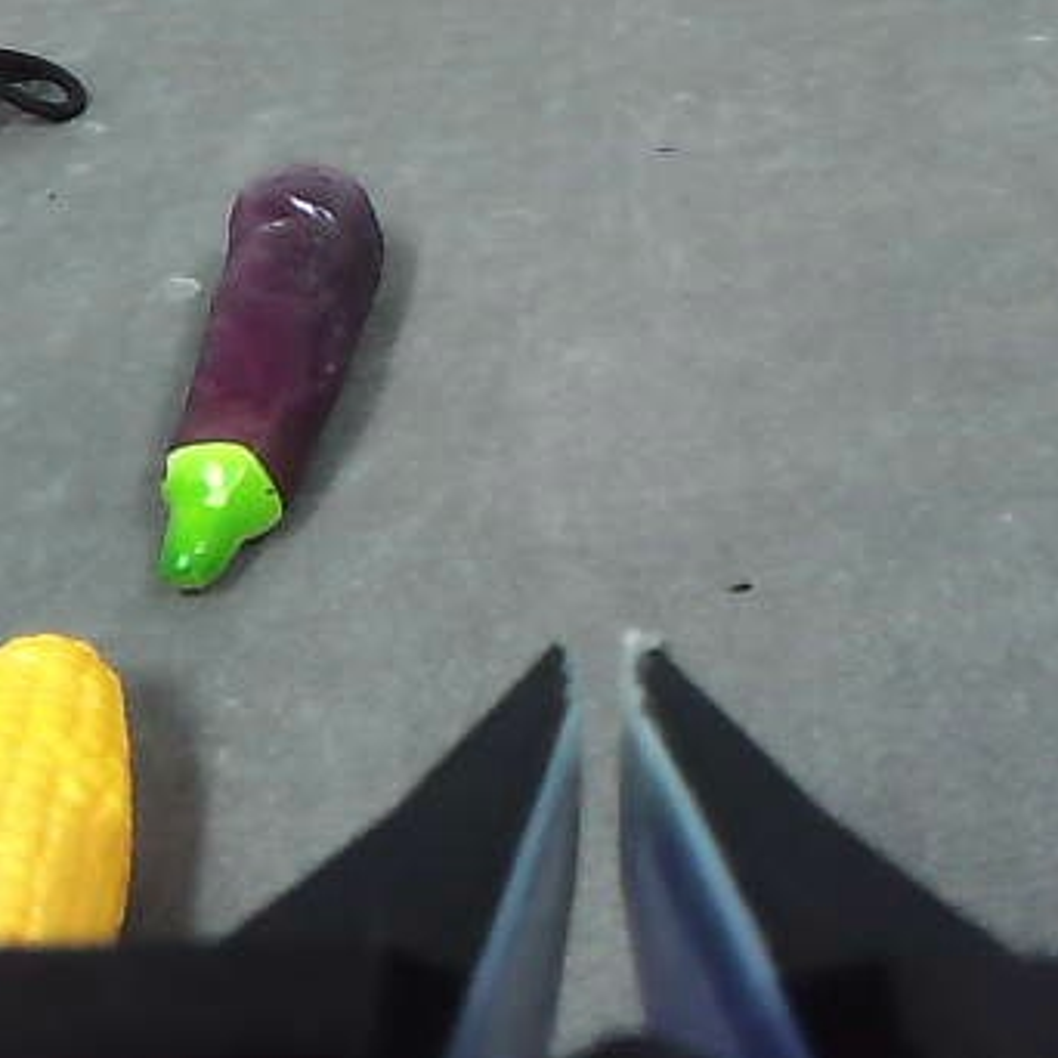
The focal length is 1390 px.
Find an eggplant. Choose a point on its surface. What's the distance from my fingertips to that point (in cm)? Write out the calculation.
Where the fingertips would meet: at (614, 675), depth ≈ 13.4 cm
Eggplant: at (304, 242), depth ≈ 38.1 cm
Forward = object depth − fingertip depth = 38.1 − 13.4 = 24.7 cm
Right of the fingertips ≈ -8.5 cm
Down from the fingertips ≈ -7.1 cm
Distance = √(forward² + right² + down²) = √(24.7² + (-8.5)² + (-7.1)²) = 27.1 cm
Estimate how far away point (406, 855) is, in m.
0.09
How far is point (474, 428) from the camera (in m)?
0.37
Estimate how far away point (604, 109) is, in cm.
54.7
